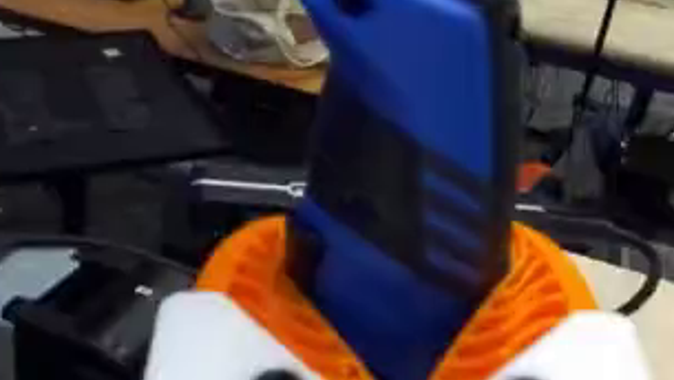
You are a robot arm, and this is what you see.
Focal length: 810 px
- Find the depth of the spot at pixel (58,7). Roughly is fine.
- 146 cm
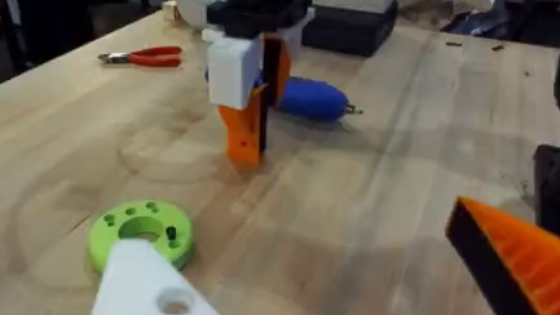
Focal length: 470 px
- Find the depth of the spot at pixel (424,227). Roughly is fine.
- 45 cm
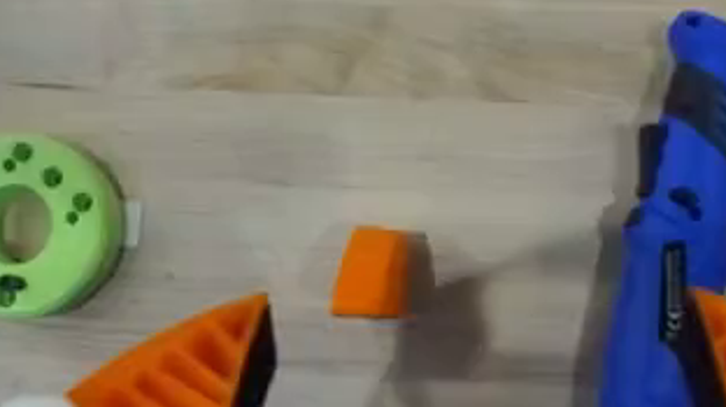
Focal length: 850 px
- Find the depth of the spot at pixel (73,89). Roughly is fine.
- 45 cm
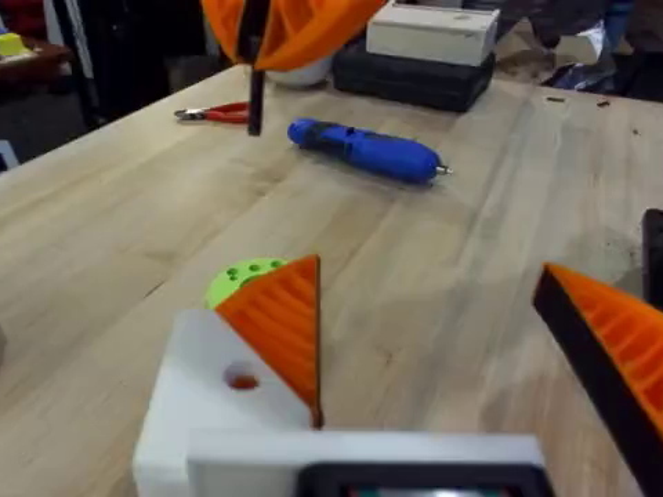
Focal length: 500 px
- Find the depth of the spot at pixel (44,464). Roughly is fine.
- 30 cm
